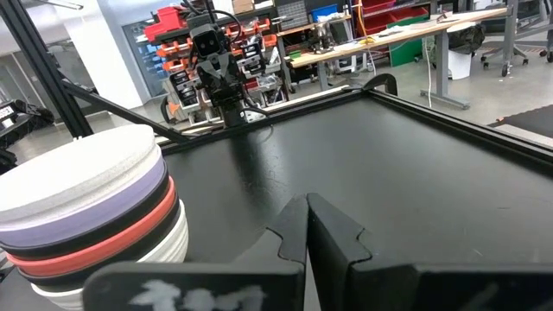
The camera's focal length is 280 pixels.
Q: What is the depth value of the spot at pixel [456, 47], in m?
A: Close to 2.76 m.
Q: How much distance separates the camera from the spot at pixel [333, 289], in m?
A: It's roughly 0.07 m from the lens.
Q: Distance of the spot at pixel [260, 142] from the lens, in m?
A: It's 0.61 m away.
